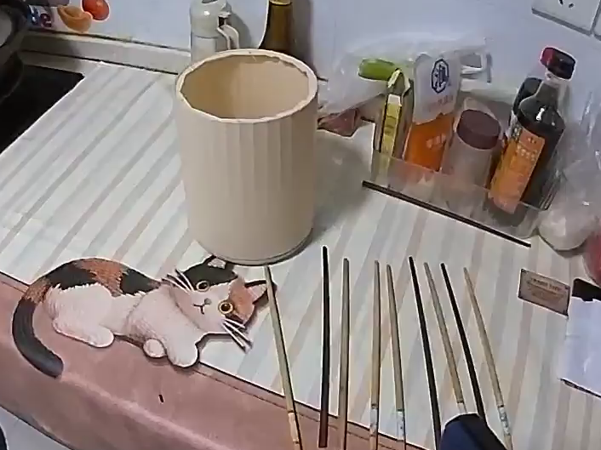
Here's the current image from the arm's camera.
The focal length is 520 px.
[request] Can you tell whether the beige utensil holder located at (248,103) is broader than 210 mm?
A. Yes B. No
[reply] B.
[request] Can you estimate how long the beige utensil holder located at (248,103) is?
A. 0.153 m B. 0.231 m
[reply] B.
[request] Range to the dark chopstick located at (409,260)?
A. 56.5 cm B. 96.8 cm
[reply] A.
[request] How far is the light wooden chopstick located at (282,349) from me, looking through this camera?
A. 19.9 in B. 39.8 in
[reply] A.
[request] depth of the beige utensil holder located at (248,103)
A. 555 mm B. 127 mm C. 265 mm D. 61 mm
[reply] A.
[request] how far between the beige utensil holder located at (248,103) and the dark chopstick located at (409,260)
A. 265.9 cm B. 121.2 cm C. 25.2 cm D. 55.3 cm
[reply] C.
